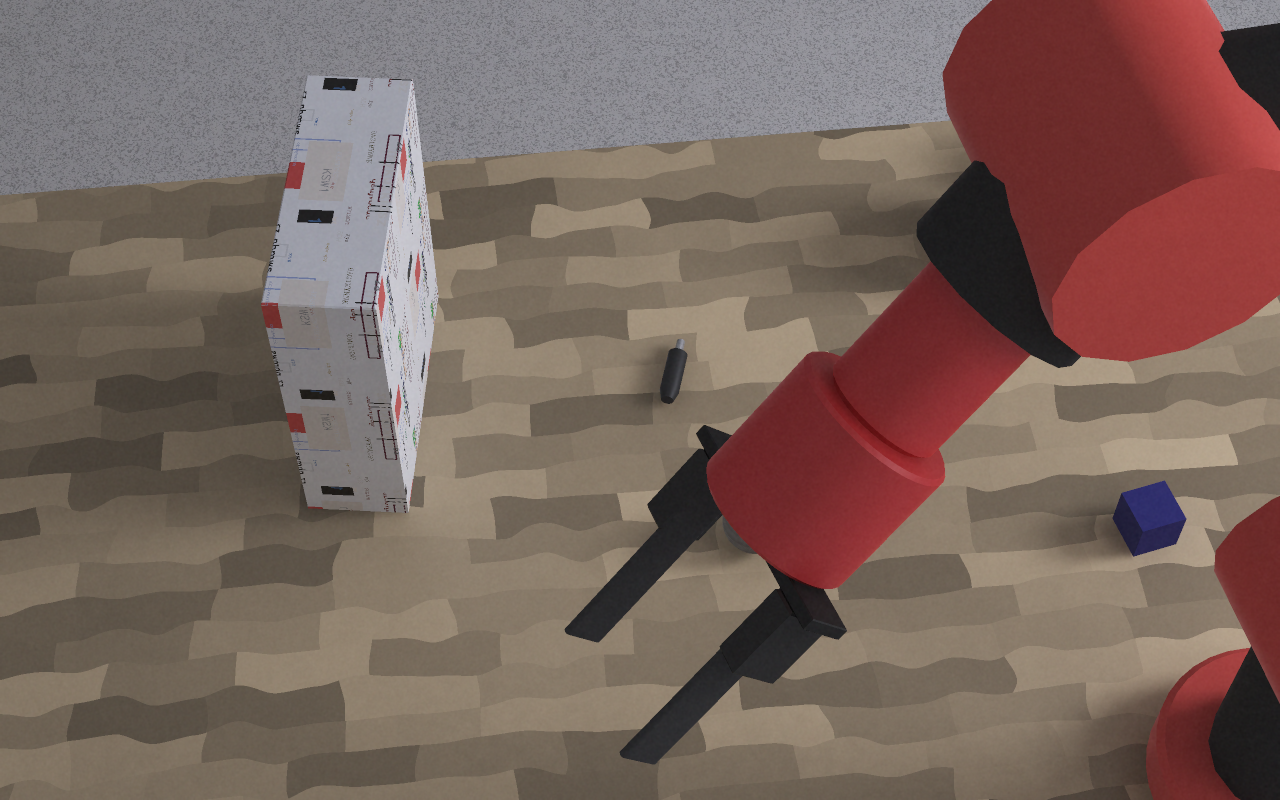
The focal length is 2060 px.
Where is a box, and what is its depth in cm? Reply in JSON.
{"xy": [353, 293], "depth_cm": 108.6}
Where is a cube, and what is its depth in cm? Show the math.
Location: (1149, 518)
Opposite edges: (1133, 489), (1164, 547)
Size in pixels = √((1164 − 1133)² + (547 − 489)²) = 66 px
Real size ≈ 4.0 cm
Distance = focal length × real size ÷ size in pixels = 2060 × 4.0 ÷ 66 = 124.8 cm
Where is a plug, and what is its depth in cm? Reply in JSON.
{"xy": [673, 372], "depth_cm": 129.1}
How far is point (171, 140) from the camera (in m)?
2.285
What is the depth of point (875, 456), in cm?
75.8
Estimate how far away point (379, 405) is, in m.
1.152
